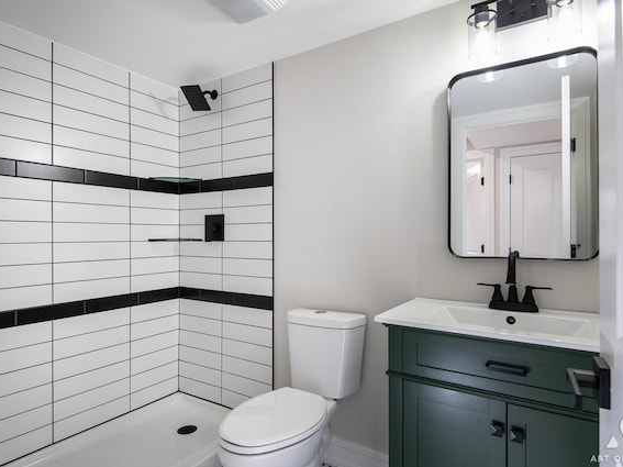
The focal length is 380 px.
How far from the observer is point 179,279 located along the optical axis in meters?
2.85

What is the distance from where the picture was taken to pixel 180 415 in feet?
8.45

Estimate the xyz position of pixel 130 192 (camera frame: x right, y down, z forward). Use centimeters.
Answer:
(-119, -27, 254)

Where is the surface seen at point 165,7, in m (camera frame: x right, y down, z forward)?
(-0.70, -1.08, 1.85)

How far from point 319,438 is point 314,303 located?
75 cm

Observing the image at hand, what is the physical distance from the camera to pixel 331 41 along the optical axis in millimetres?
2150

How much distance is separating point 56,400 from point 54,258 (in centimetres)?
79

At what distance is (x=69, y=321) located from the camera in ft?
7.31

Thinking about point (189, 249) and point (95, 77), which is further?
point (189, 249)

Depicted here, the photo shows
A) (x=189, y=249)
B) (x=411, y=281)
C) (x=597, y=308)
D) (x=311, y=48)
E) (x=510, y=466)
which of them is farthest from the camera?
(x=189, y=249)

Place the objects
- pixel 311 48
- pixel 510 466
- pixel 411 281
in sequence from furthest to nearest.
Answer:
pixel 311 48 > pixel 411 281 > pixel 510 466

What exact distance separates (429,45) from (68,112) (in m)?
2.02

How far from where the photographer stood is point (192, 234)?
276cm

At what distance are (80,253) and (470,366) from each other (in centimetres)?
218

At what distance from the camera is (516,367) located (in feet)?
4.09

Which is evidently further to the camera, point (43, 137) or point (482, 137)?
point (43, 137)

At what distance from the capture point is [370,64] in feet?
6.65

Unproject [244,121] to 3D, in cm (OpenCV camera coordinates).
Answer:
(-44, -73, 252)

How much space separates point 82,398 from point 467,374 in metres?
2.17

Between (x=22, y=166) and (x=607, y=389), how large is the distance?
2.51m

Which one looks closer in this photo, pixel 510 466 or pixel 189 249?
pixel 510 466

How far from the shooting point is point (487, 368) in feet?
4.28

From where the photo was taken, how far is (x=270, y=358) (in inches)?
93.4
